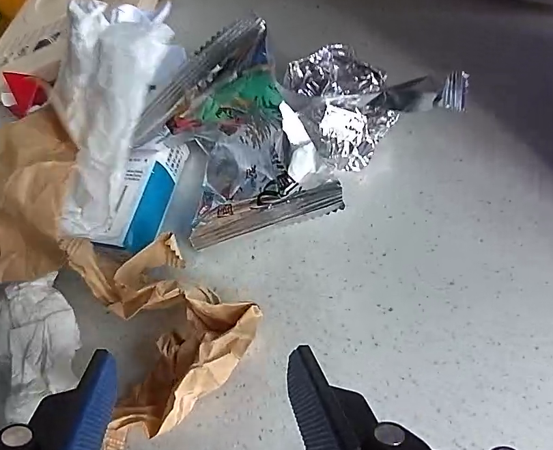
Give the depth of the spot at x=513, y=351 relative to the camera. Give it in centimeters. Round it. 13 cm
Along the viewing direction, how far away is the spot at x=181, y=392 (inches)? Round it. 5 in
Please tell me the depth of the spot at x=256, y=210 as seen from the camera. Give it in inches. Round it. 6 in
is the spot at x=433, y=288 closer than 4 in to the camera no
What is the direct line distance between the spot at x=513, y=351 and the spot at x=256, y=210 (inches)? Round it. 4 in
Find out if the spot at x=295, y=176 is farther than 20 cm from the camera no
